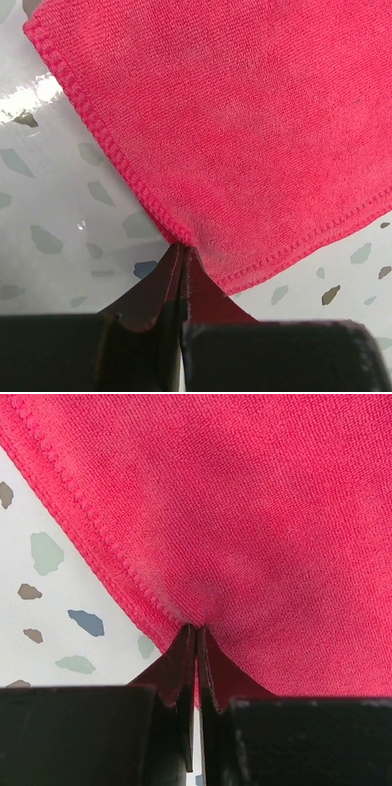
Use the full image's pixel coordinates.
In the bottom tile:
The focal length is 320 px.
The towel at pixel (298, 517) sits 12.4 centimeters from the camera.
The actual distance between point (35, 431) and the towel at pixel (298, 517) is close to 10.4 centimeters.
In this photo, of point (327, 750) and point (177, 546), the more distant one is point (177, 546).
